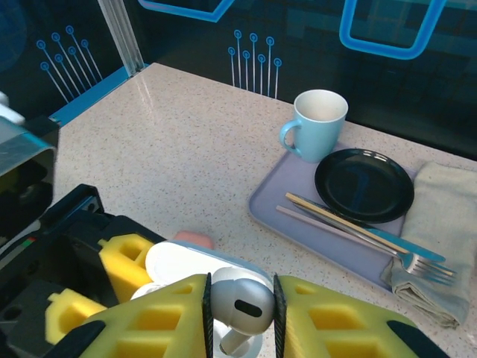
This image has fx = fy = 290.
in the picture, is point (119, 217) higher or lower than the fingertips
Higher.
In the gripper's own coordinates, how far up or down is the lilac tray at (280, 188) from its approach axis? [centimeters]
15.2 cm down.
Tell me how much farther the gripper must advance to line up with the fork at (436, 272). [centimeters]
20.9 cm.
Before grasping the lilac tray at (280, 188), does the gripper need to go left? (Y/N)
N.
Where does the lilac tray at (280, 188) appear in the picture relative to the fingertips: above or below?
Above.
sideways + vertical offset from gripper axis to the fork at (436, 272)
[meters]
0.246 m to the right / 0.191 m down.
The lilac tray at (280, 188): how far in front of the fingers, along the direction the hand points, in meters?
0.363 m.
